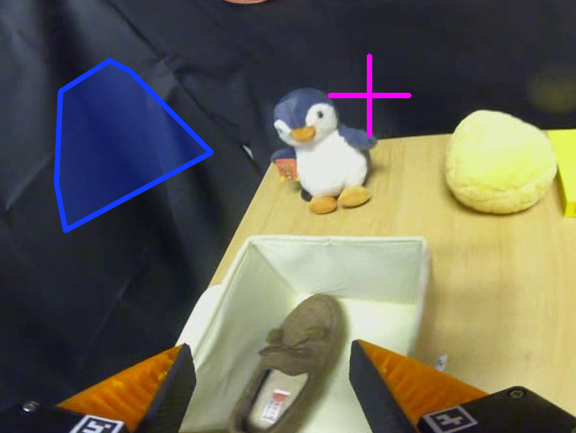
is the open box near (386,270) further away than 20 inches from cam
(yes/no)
No
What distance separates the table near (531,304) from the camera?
11.5 inches
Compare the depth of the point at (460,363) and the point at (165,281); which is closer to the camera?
The point at (460,363)
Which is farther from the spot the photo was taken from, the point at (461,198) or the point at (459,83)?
The point at (459,83)
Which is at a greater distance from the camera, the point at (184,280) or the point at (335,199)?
The point at (184,280)
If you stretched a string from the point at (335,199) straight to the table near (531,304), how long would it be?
14.6 inches
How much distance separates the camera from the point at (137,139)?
30.0 inches
